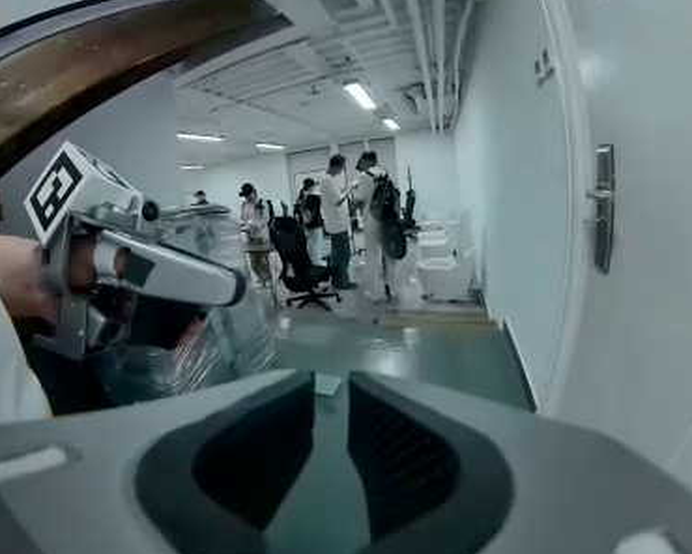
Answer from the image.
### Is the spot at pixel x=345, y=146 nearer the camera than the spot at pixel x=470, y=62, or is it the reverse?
the spot at pixel x=470, y=62

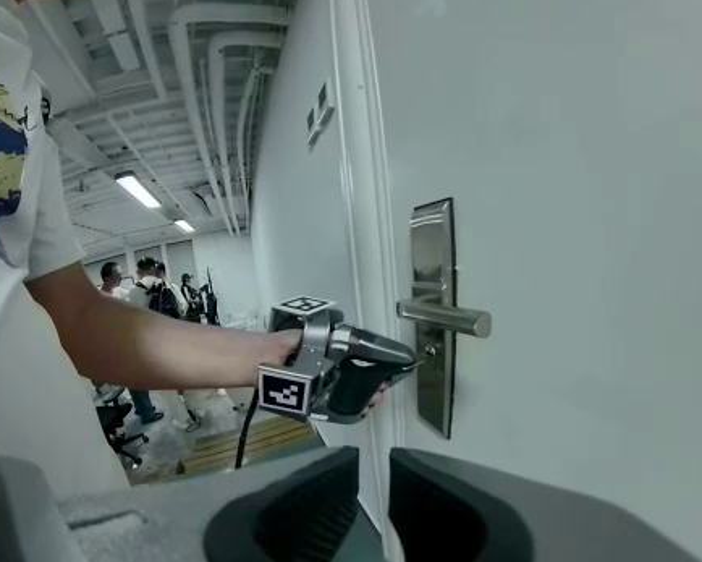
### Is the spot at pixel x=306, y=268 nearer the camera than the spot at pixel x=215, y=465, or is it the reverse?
the spot at pixel x=306, y=268

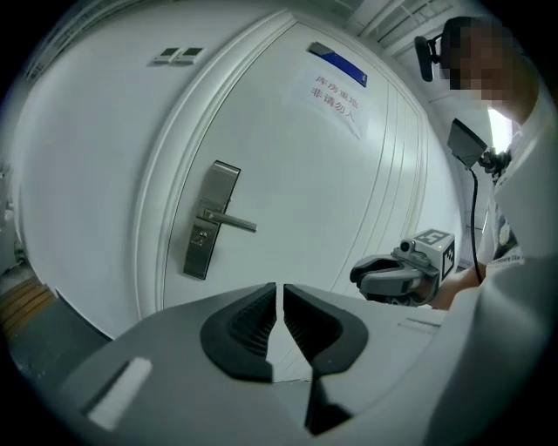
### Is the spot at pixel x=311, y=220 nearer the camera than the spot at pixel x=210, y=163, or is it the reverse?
the spot at pixel x=210, y=163

